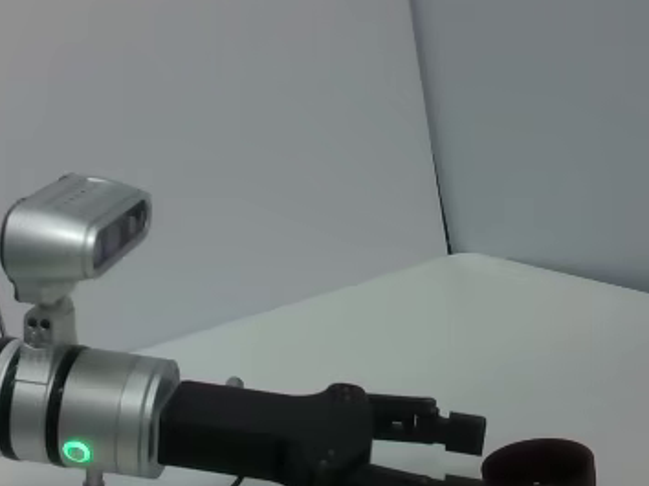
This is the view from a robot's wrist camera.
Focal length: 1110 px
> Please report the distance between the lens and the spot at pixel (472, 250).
approx. 100.9 cm
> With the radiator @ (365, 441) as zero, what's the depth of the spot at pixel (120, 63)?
not in view
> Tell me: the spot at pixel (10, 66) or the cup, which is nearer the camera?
the cup
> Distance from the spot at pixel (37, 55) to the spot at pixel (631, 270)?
approx. 47.4 cm
